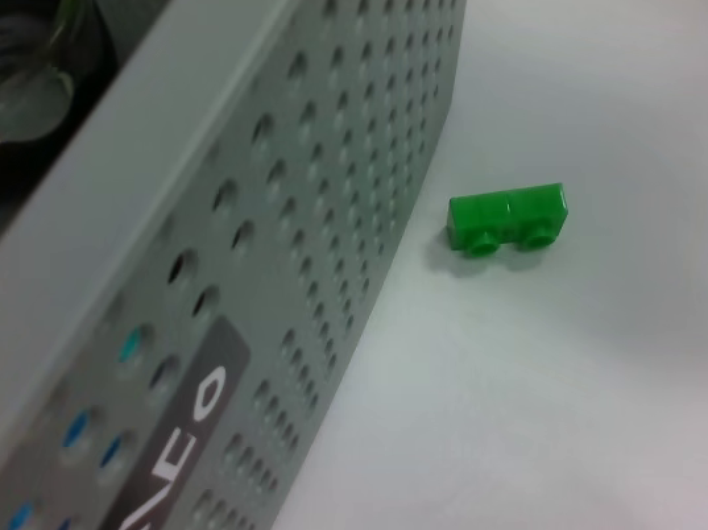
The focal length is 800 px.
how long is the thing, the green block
3.3 cm
